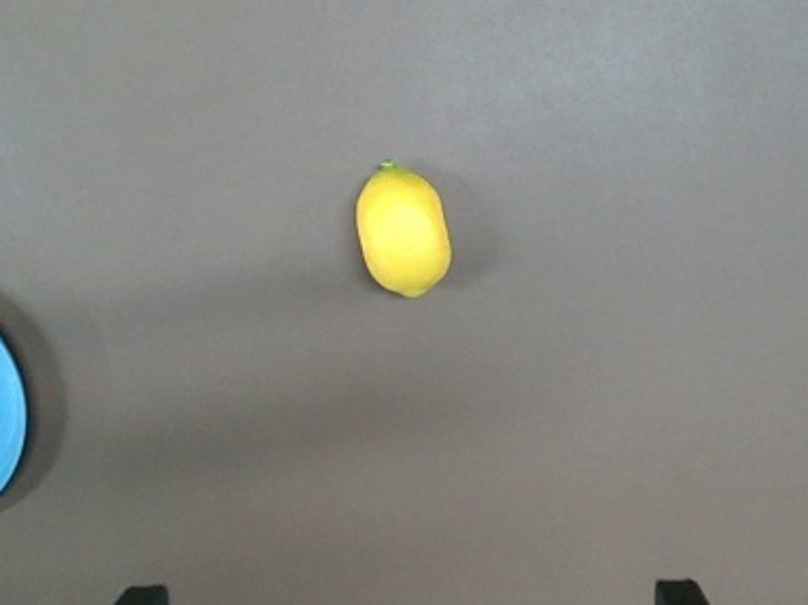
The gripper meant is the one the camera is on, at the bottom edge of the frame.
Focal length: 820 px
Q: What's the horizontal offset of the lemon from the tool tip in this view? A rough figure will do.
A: left: 3 centimetres
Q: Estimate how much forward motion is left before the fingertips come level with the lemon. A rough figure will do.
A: roughly 38 centimetres
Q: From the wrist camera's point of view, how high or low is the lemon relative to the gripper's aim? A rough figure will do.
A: up: 7 centimetres
